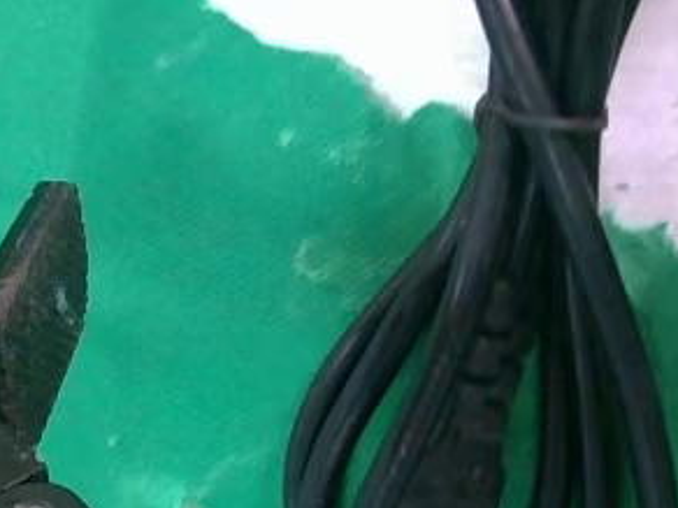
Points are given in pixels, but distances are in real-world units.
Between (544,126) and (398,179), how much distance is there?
0.042 meters

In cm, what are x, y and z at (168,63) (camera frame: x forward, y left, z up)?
(19.4, 3.3, 3.7)

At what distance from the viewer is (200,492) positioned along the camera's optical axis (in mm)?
208

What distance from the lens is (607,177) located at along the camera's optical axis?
0.171m

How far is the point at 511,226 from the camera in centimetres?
15.4

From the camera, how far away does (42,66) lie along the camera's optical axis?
0.670 ft

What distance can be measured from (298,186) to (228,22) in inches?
1.33

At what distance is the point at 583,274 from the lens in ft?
0.489

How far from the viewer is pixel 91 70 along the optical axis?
20.0 centimetres

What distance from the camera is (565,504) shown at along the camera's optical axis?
17.1cm

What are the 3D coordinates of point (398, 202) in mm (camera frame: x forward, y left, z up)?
(183, -11, 10)

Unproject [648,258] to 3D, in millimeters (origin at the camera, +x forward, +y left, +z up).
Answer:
(172, -53, -1)

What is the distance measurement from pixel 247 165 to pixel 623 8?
0.078 meters

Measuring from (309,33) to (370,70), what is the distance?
0.014 m

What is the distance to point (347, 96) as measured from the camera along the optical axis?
183 millimetres

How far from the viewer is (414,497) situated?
0.551 ft
